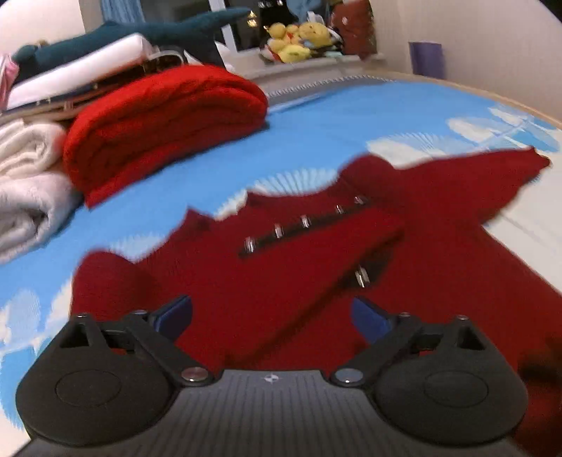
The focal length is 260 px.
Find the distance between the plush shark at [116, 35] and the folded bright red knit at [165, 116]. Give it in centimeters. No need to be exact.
Around 42 cm
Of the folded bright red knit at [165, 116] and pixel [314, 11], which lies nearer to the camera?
The folded bright red knit at [165, 116]
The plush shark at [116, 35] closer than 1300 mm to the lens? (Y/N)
Y
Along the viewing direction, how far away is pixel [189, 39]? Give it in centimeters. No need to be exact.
Around 66 cm
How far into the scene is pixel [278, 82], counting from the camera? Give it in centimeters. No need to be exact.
Around 111 cm
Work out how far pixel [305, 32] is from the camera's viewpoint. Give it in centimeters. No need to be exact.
Around 113 cm
